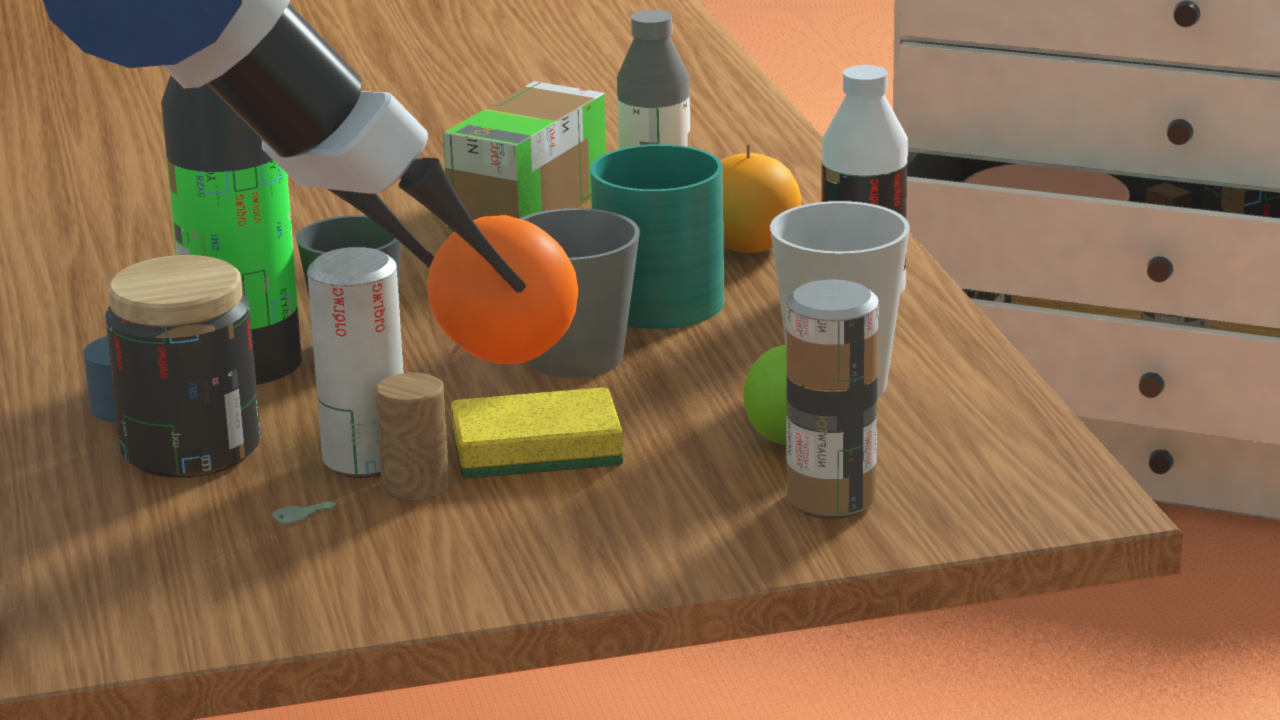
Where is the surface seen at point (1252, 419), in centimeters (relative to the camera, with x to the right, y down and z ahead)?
(64.5, 6.3, 300.6)

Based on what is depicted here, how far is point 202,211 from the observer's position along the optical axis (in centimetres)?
181.9

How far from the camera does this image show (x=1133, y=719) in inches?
109.28

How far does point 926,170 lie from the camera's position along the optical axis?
3203 millimetres

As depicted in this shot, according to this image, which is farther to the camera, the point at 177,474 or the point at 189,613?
the point at 177,474

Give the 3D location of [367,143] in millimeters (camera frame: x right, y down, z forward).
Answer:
(-139, -111, 1457)

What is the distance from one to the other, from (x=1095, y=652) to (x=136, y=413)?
141.6 centimetres

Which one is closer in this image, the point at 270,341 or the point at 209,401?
the point at 209,401

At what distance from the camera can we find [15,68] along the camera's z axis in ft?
8.13

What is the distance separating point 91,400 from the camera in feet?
6.00

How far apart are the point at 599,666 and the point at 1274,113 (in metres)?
0.90

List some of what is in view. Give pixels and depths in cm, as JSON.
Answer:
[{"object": "can", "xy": [353, 352], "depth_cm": 170.3}, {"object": "cylinder", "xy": [412, 436], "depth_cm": 169.4}]

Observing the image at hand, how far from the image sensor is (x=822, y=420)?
1.65 metres

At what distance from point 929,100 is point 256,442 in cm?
146.1

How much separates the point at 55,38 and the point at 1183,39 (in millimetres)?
1157

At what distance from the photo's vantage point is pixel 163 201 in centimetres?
217.8

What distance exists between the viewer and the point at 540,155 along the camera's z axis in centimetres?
208.2
